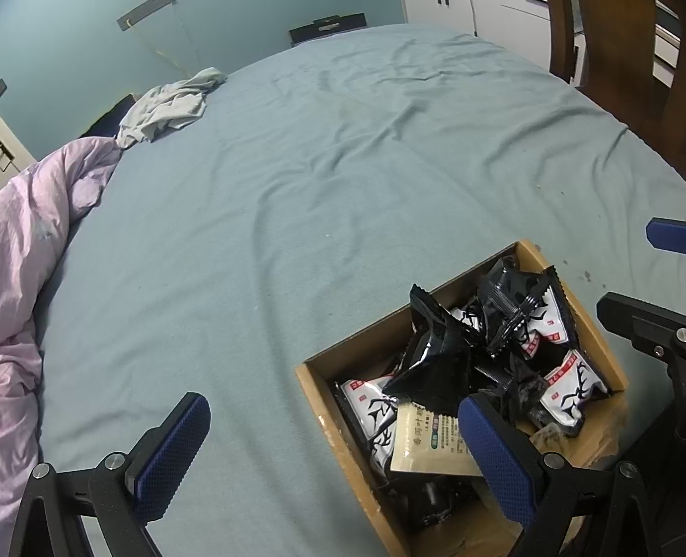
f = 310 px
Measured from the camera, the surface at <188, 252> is 335mm away.
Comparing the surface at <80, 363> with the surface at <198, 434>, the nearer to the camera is the surface at <198, 434>.
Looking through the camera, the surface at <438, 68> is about 484mm away.
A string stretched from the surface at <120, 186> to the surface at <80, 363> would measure 396mm.
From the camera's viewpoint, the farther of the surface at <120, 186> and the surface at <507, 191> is the surface at <120, 186>.
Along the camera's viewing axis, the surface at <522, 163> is 314mm out.
